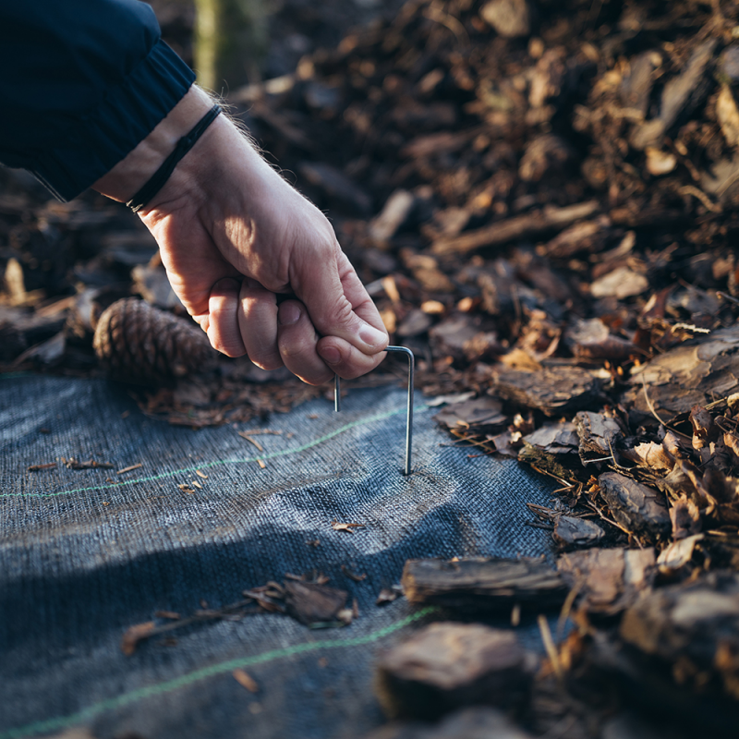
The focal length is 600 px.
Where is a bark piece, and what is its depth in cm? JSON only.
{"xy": [482, 584], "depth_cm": 26.6}
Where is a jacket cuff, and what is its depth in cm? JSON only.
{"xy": [115, 123], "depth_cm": 31.4}
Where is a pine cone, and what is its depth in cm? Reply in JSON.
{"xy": [149, 344], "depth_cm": 42.7}
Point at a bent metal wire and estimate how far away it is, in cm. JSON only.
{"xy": [410, 401], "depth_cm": 34.1}
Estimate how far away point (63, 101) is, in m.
0.305
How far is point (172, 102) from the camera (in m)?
0.325
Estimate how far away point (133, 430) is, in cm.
39.8
